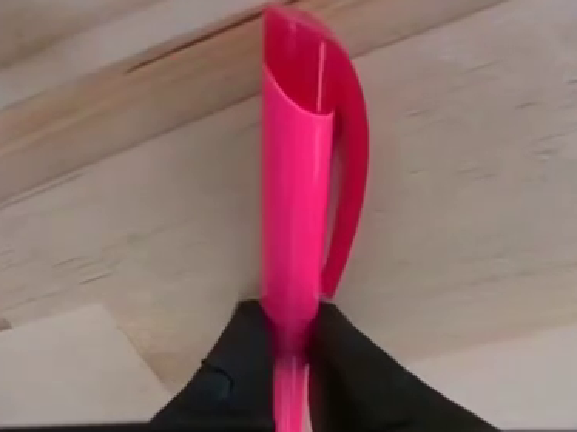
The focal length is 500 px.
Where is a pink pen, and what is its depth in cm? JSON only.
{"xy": [313, 94], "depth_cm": 7.1}
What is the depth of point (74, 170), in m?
0.082
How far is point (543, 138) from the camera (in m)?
0.080
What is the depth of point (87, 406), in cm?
12.0
